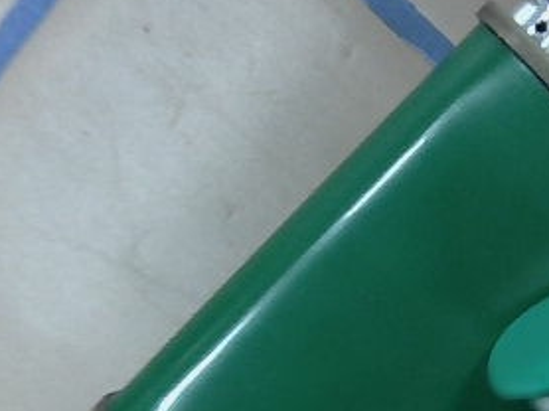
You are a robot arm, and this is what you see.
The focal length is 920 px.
- Work out which of the surface at <235, 72> and the surface at <433, 159> is closer to the camera.
- the surface at <433, 159>
- So how far is the surface at <271, 255> from the surface at <235, 72>, in cm? Round it.
- 9 centimetres
- please estimate depth for the surface at <354, 168>
(in cm) Round it.
- 24 centimetres
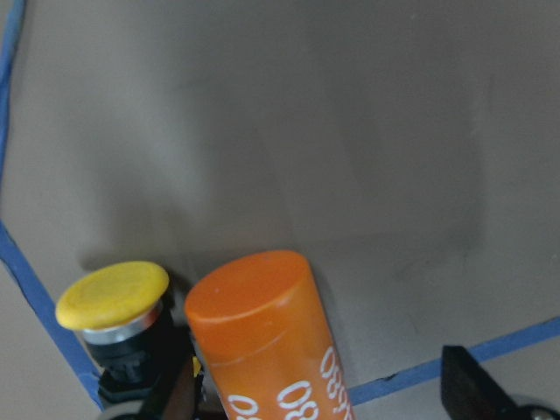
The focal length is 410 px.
- So how far is the surface at <258, 347> from the surface at <534, 52>, in cm? Round it.
- 14 centimetres
- please estimate depth for the surface at <258, 347>
(in cm) Round it.
- 13 centimetres
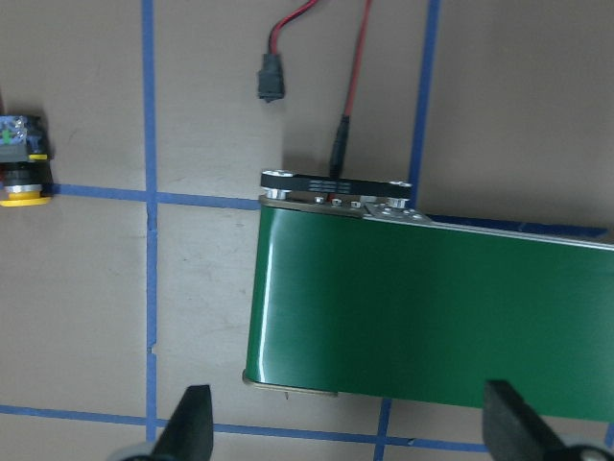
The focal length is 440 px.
- So how far is the surface at <75, 297> from the surface at <271, 42>, in cm? Round it.
- 30 centimetres
- please estimate depth for the surface at <529, 430>
(in cm) Round it.
- 11 centimetres
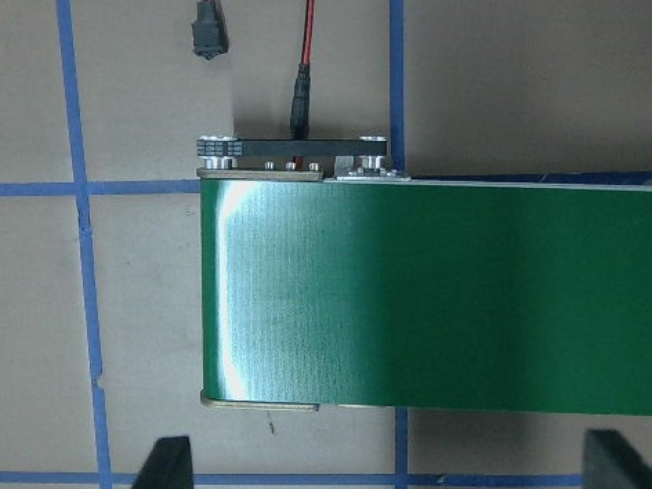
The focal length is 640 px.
- So how far is the surface at <43, 288> from the surface at <299, 167>, in cm? Round it.
- 24 centimetres
- please estimate depth for the surface at <43, 288>
(in cm) Round it.
- 51 centimetres
